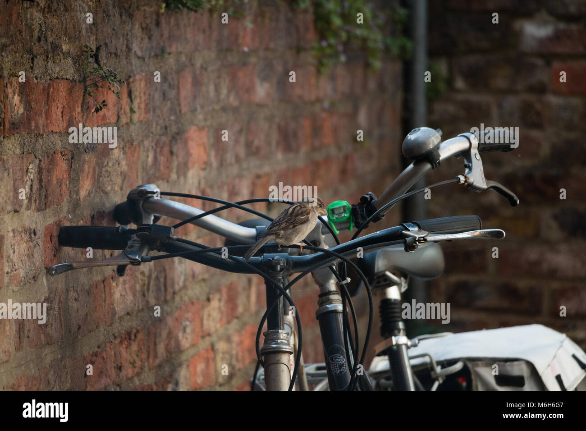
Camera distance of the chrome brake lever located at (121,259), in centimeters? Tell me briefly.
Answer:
About 138 centimeters.
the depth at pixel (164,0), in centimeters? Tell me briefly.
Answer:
It's roughly 183 centimeters from the lens.
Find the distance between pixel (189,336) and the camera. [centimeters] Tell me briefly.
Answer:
That's 199 centimeters.
